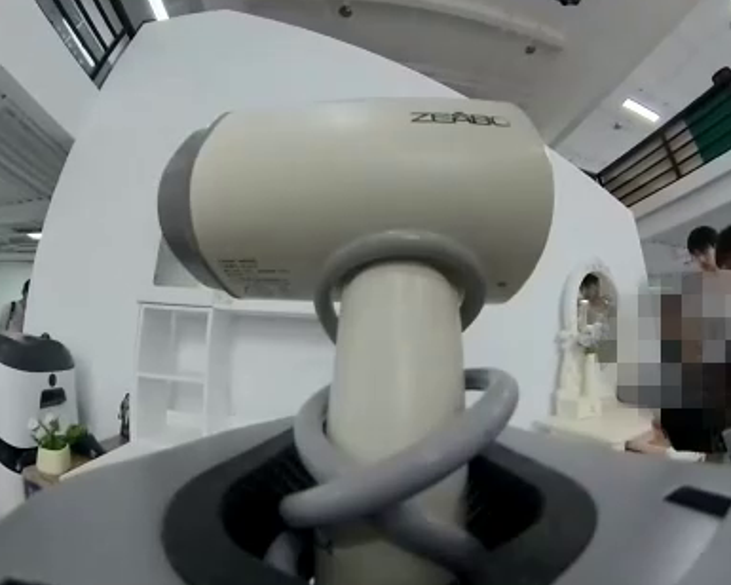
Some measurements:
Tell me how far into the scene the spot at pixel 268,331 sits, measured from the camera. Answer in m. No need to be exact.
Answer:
1.2 m
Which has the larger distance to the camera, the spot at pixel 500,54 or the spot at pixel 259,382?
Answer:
The spot at pixel 500,54
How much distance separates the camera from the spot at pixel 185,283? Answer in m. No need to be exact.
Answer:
0.9 m
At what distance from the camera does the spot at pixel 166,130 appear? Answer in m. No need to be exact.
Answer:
1.3 m
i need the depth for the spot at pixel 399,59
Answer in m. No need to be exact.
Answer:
4.0 m
